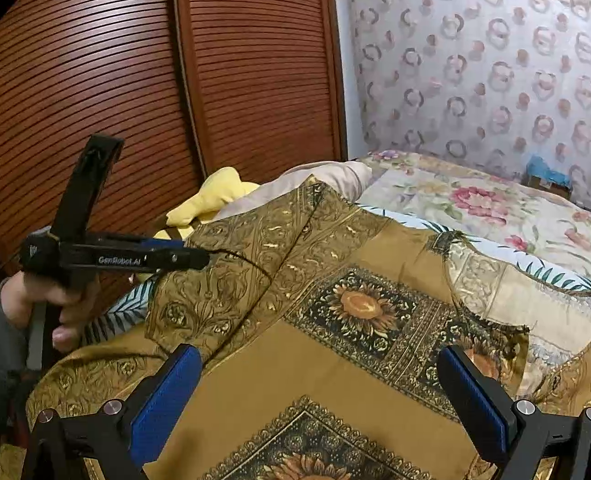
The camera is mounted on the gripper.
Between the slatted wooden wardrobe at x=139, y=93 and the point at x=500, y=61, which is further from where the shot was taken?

point at x=500, y=61

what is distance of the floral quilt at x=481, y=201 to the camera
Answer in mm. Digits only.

928

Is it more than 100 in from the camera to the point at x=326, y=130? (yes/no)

no

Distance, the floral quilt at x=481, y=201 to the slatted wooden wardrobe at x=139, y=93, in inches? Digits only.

48.0

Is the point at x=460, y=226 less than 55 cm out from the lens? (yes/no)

no

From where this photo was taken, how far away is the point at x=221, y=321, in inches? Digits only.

8.4

